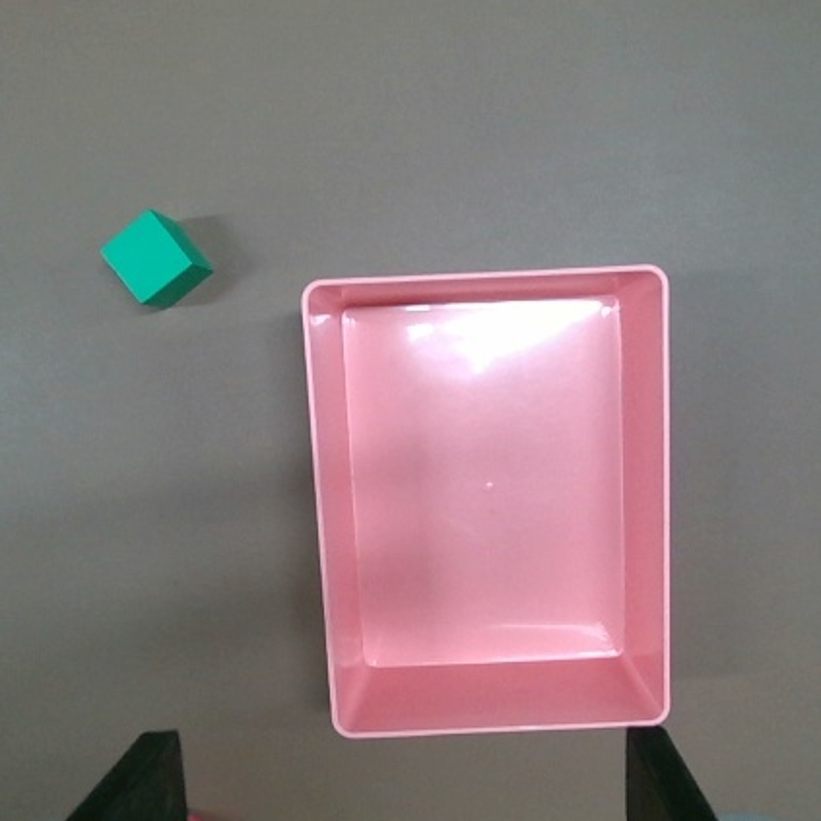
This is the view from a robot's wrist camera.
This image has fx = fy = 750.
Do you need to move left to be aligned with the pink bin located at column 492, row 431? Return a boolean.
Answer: false
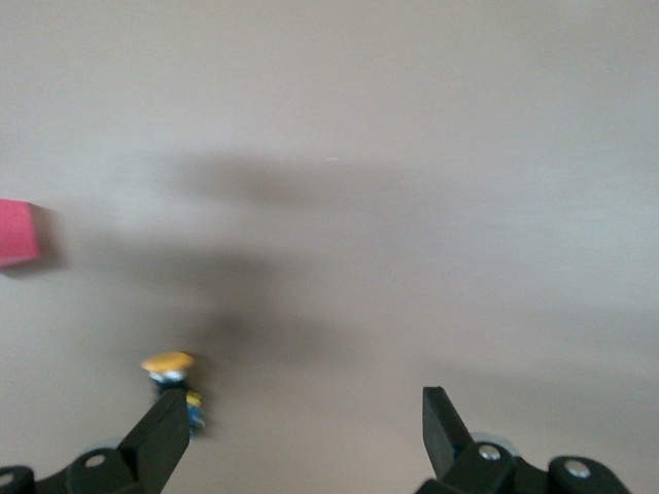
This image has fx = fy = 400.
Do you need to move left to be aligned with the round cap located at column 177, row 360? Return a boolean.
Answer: true
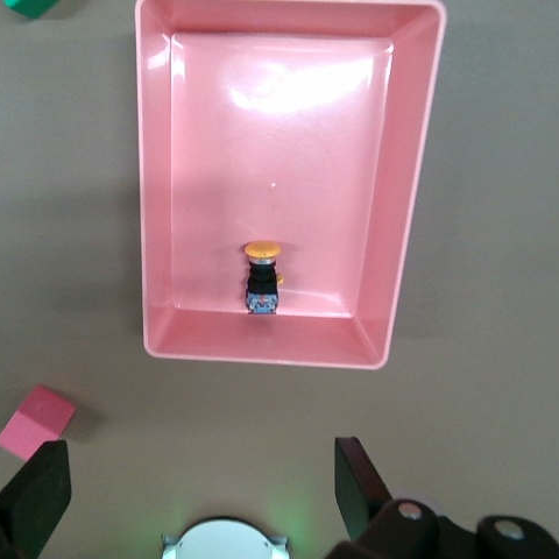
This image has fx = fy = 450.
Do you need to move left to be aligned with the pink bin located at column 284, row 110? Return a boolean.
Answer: false
